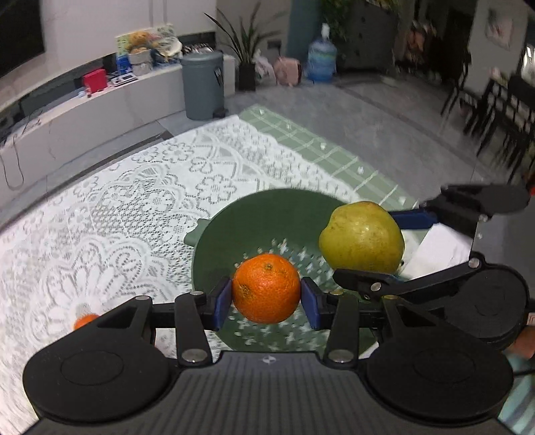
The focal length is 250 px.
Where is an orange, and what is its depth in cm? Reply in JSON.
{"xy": [266, 287], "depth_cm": 13.8}
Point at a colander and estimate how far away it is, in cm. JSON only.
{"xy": [283, 222], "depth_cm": 30.9}
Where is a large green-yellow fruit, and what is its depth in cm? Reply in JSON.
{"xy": [361, 237], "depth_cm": 16.9}
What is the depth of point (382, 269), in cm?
16.8
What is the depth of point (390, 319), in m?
0.079
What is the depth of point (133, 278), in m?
0.284
